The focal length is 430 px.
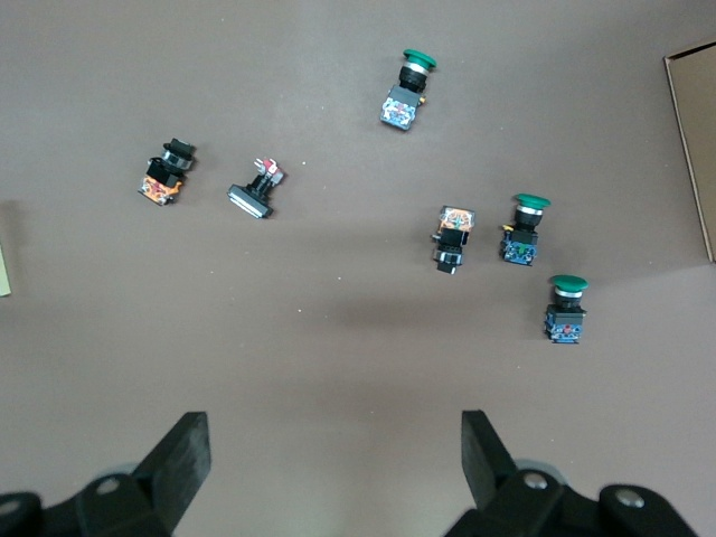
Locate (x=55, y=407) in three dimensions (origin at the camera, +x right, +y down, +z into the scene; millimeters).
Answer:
(-441, 199, 619)

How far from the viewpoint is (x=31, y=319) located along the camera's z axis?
588mm

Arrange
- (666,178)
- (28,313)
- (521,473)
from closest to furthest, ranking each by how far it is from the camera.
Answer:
(521,473)
(666,178)
(28,313)

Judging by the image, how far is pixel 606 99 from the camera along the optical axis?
1.575 ft

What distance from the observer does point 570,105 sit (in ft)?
1.589

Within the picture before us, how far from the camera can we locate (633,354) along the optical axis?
548 millimetres

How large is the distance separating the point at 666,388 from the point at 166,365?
66.5 centimetres

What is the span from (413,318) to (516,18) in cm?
36.2

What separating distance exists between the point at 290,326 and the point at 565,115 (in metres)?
0.416

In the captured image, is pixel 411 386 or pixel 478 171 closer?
pixel 478 171

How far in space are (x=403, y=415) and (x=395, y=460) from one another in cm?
7.1

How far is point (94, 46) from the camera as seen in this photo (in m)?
0.500

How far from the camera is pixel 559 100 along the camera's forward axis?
1.586 feet

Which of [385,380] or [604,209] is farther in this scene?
[385,380]

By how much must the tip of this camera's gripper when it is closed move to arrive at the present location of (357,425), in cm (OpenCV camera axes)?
(0.6, 15.4, 43.1)

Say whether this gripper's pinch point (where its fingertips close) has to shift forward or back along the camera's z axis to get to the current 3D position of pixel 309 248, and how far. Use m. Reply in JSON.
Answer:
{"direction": "forward", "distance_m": 0.377}

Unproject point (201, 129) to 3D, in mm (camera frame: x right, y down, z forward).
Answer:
(-190, -169, 515)

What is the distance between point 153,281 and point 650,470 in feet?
2.343

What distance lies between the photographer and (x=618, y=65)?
0.472 meters

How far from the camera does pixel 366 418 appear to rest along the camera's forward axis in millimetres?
592

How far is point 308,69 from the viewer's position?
49.3cm

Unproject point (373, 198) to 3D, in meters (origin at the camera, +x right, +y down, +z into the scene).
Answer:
(0.015, -0.086, 0.522)

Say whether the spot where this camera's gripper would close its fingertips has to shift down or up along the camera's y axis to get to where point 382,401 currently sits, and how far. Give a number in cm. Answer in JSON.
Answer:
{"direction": "down", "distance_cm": 11.7}

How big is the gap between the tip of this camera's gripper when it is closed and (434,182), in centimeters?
39.8

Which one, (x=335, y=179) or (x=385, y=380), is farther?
(x=385, y=380)

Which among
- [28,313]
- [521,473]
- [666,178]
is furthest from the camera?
[28,313]

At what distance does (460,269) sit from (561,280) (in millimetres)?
119
